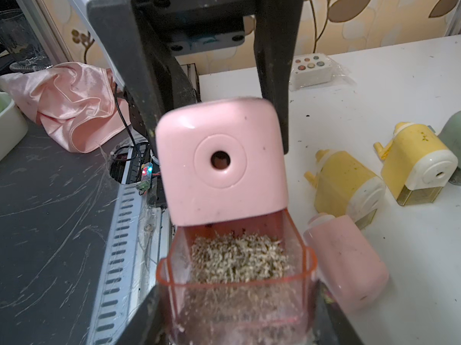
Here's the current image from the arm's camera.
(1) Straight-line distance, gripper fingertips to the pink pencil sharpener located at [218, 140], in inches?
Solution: roughly 2.2in
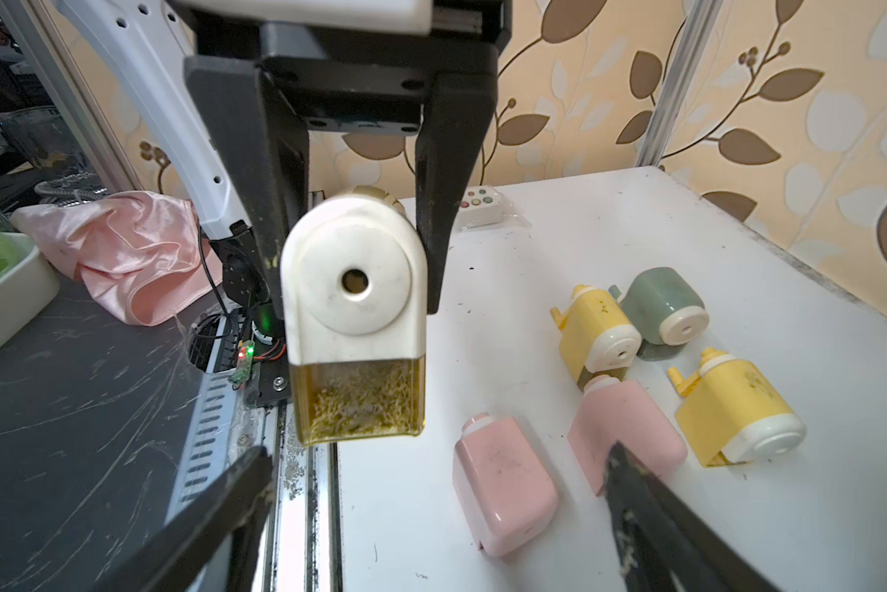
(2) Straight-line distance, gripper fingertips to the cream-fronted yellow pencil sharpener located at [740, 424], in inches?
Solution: roughly 12.4in
